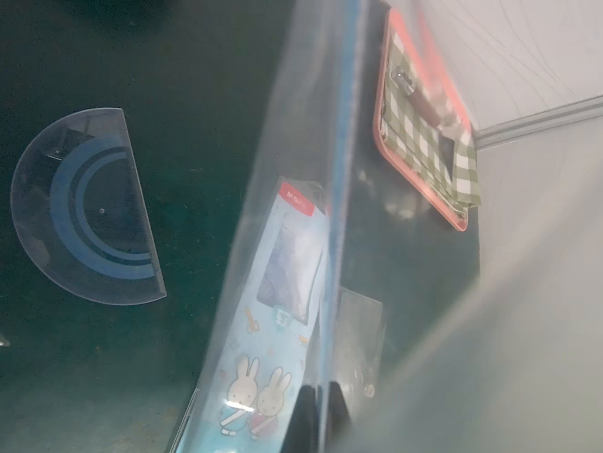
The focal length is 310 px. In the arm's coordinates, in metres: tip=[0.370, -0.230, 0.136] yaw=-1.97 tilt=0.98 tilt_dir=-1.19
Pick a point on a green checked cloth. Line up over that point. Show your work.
Green checked cloth: pixel (410, 136)
Spot straight below the gripper: (160, 350)
Gap right in the image: about 0.304 m
Gap up in the image: about 0.221 m
Image right, in the arm's axes = (cos(yaw), sin(yaw)) = (cos(-1.97), sin(-1.97)) = (-0.389, -0.921)
Image up, in the arm's axes = (-sin(yaw), cos(yaw)) = (0.921, -0.389)
Move = gap right * image right + gap up * image up = 0.304 * (-0.389, -0.921) + 0.221 * (0.921, -0.389) = (0.085, -0.366) m
Goal = tip + move = (0.370, -0.230) + (0.085, -0.366) = (0.455, -0.596) m
Length of the move = sqrt(0.085^2 + (-0.366)^2) = 0.376 m
Already lined up (within 0.02 m)? 0.376 >= 0.02, so no
